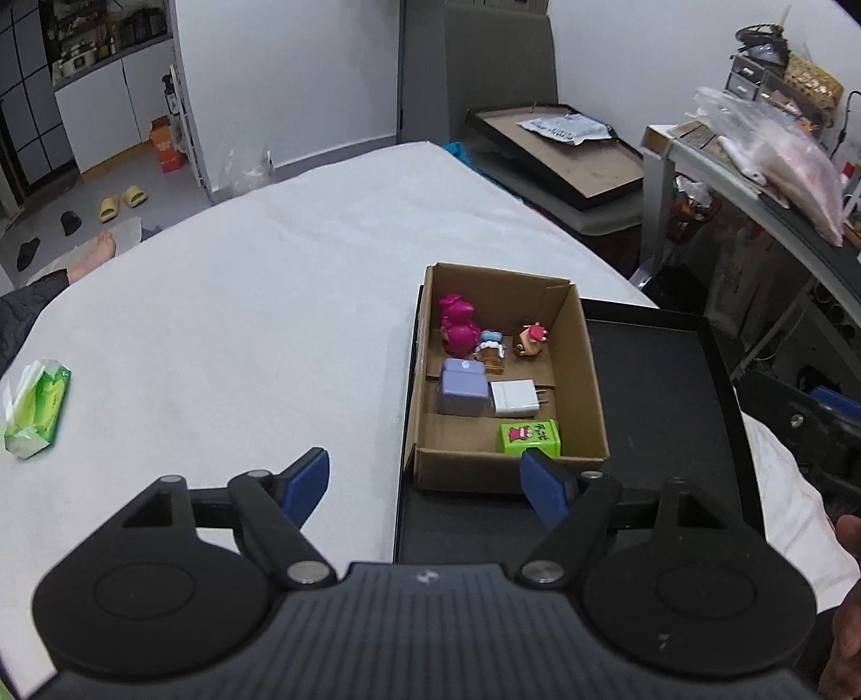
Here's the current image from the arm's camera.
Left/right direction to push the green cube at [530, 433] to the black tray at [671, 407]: right.
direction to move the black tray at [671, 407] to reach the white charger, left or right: left
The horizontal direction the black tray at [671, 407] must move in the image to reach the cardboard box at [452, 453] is left.
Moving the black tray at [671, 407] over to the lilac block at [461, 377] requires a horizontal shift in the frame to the left.
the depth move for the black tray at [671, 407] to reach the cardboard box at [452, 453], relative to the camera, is closer
